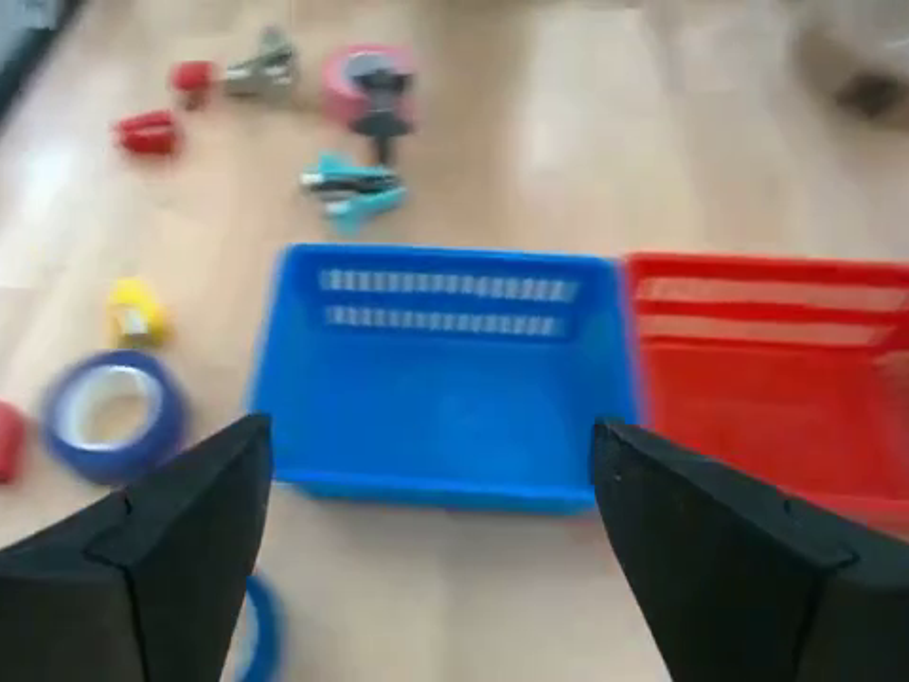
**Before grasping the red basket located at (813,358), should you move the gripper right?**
yes

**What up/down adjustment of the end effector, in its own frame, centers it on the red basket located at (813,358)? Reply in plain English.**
The up/down offset of the red basket located at (813,358) from the tool axis, in the gripper frame, is 6 cm down.

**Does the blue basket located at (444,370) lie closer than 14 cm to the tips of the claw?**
no

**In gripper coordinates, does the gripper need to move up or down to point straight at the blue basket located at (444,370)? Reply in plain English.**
To aim directly at the blue basket located at (444,370), the end effector must shift, in its own frame, down.

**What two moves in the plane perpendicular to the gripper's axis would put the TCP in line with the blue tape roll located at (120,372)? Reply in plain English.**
Move 13 cm to the left and 6 cm down.

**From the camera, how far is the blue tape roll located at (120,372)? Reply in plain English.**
It's 29 cm away.

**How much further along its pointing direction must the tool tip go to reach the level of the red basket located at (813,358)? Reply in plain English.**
The red basket located at (813,358): 19 cm.

